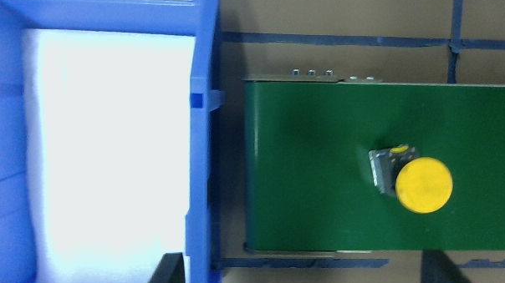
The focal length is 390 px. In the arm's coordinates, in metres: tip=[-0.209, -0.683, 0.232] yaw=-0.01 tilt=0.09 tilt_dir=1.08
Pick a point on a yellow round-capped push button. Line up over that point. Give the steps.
Yellow round-capped push button: pixel (424, 183)
Spot straight below the gripper: (278, 183)
Error right in the image ≈ 0.102 m
Error up in the image ≈ 0.008 m
Image right, in the arm's axes = (cos(yaw), sin(yaw)) = (cos(-0.01), sin(-0.01)) = (1.000, -0.010)
Image up, in the arm's axes = (-sin(yaw), cos(yaw)) = (0.010, 1.000)
Move = error right * image right + error up * image up = 0.102 * (1.000, -0.010) + 0.008 * (0.010, 1.000) = (0.102, 0.007) m
Target = tip + move = (-0.209, -0.683) + (0.102, 0.007) = (-0.107, -0.676) m
Distance to move = sqrt(0.102^2 + 0.007^2) = 0.102 m
Lined up to begin with (within 0.02 m)? 0.102 >= 0.02, so no
